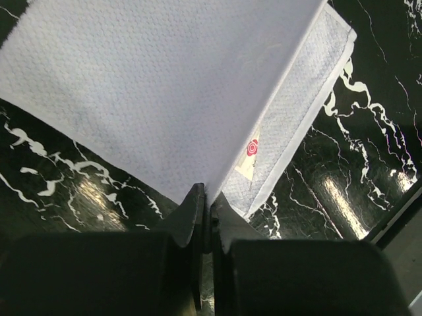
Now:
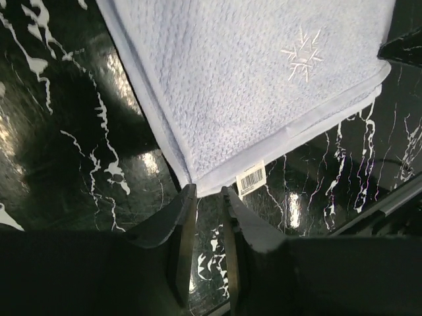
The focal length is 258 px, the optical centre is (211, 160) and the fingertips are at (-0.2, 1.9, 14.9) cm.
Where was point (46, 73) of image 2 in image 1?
[117, 198]
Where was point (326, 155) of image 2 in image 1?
[340, 152]
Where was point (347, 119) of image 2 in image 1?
[344, 116]
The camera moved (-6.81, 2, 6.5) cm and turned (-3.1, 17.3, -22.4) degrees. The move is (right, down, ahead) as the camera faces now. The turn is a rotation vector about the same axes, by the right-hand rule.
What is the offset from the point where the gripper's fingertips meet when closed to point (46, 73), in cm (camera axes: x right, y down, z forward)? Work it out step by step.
In image 1: (117, 198)
Lens distortion: small
With the camera's turn undone = (117, 198) rotated by (3.1, -17.3, 22.4) degrees = (10, 127)
Disparity in y = 127 - 73 = 54 px
Pixels from centre = 127 - 160 = -33 px
Depth = (focal length * move down - pixels from centre * move ahead) / disparity = (258 * 2 - (-33) * 6.5) / 54 = (516 - (-214.5)) / 54 = 730.5 / 54 = 13.5 cm
Right of the camera: about -8.8 cm
Down from the camera: about -4.6 cm
From the fingertips = (right, down, depth) - fingertips = (-8.8, -4.6, 13.5) - (-0.2, 1.9, 14.9) = (-8.6, -6.5, -1.4) cm
Would closing now pinch that exact spot? no
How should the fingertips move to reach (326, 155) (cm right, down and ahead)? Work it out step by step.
In image 1: (340, 152)
Lens distortion: small
With the camera's turn undone = (340, 152) rotated by (3.1, -17.3, 22.4) degrees = (251, 171)
Disparity in x = 251 - 326 = -75 px
Pixels from centre = 251 - 211 = 40 px
Depth = (focal length * move right - pixels from centre * move ahead) / disparity = (258 * (-6.81) - 40 * 6.5) / (-75) = (-1756.98 - 260) / (-75) = -2016.98 / (-75) = 26.9 cm
Right of the camera = (x - centre x) * depth / focal length = (326 - 211) * 26.9 / 258 = 12.0 cm
Down from the camera = (y - centre y) * depth / focal length = (155 - 160) * 26.9 / 258 = -0.5 cm
From the fingertips = (right, down, depth) - fingertips = (12.0, -0.5, 26.9) - (-0.2, 1.9, 14.9) = (12.2, -2.4, 12.0) cm
Would closing now pinch that exact spot? no
